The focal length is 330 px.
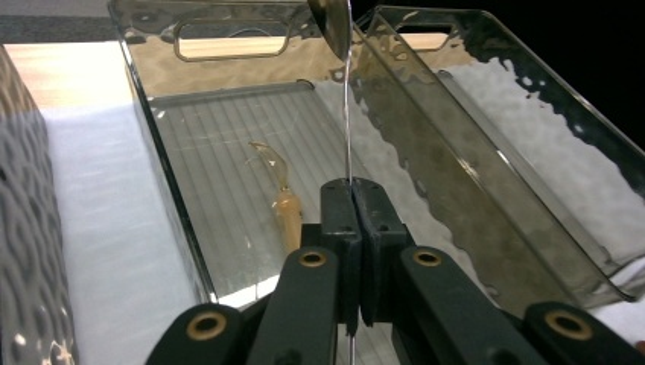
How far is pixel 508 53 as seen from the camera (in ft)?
1.09

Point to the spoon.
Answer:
(347,107)

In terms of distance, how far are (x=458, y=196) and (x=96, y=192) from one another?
21.6 centimetres

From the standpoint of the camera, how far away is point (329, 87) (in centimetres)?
29.7

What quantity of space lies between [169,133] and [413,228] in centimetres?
18.6

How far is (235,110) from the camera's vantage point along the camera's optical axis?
0.26 m

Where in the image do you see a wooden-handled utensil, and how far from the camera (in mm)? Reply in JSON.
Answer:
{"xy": [283, 206], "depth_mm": 215}

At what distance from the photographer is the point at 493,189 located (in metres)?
0.21

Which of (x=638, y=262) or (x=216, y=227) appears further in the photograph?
(x=638, y=262)

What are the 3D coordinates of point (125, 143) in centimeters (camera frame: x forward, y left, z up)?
(21.8, 13.0, 2.6)

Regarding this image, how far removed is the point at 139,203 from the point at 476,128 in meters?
0.22

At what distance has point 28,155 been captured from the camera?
154 millimetres

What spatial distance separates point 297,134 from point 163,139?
99 millimetres

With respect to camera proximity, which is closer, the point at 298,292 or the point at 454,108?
the point at 298,292

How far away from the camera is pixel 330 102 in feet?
0.97

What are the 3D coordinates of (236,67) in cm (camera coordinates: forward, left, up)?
(26.4, 6.8, 9.2)

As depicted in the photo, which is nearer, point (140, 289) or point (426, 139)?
point (140, 289)

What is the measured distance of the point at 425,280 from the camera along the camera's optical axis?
63mm

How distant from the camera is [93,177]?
0.652 feet
